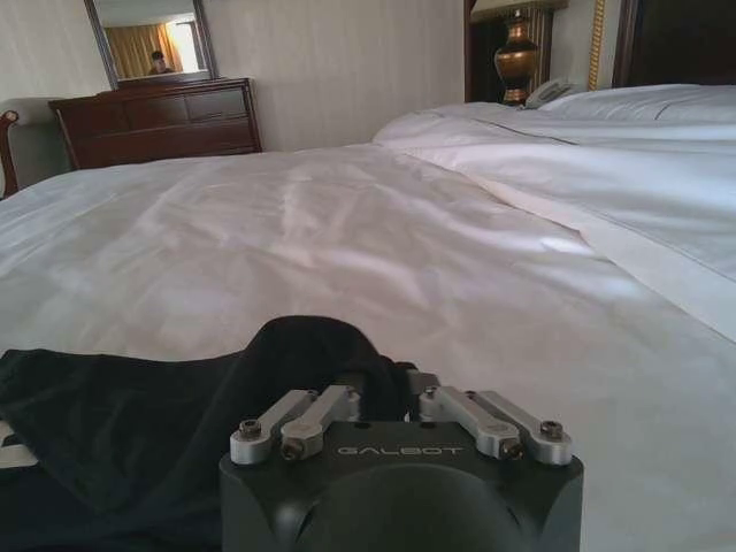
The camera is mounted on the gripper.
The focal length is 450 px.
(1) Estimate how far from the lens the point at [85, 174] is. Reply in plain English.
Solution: From where the picture was taken, the point at [85, 174] is about 136.4 cm away.
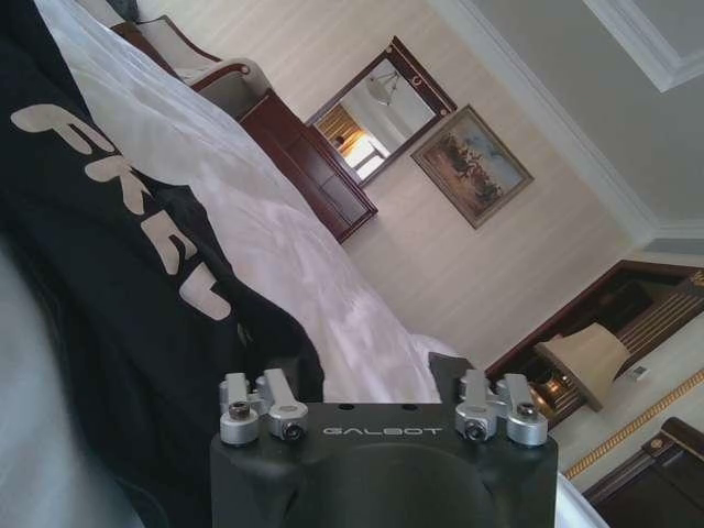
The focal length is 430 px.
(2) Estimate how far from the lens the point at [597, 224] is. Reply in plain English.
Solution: From where the picture was taken, the point at [597, 224] is about 341.4 cm away.
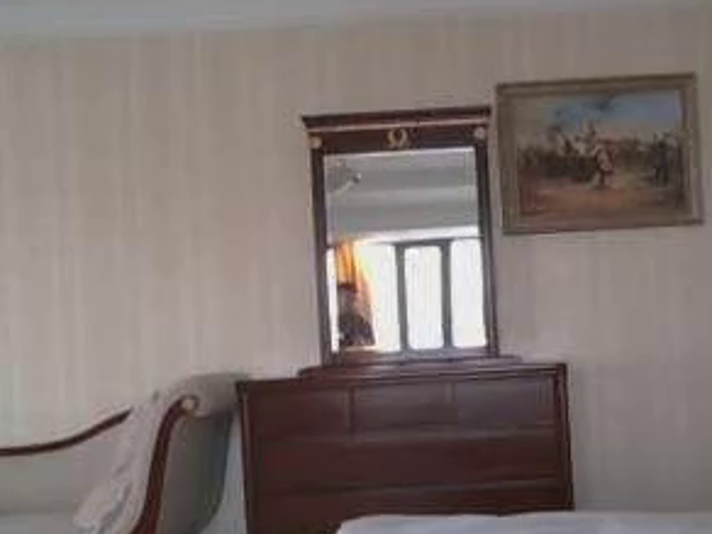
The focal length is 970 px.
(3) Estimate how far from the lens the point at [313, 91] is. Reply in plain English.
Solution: From where the picture was taken, the point at [313, 91] is about 394.9 cm away.
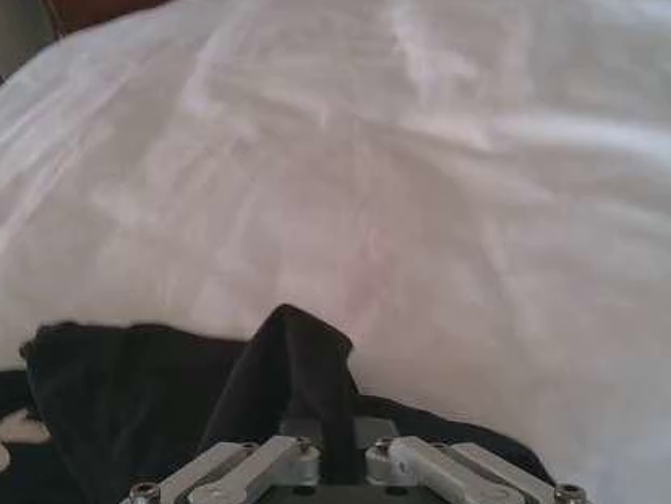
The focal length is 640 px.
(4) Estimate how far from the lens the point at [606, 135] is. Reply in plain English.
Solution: From where the picture was taken, the point at [606, 135] is about 43.0 cm away.
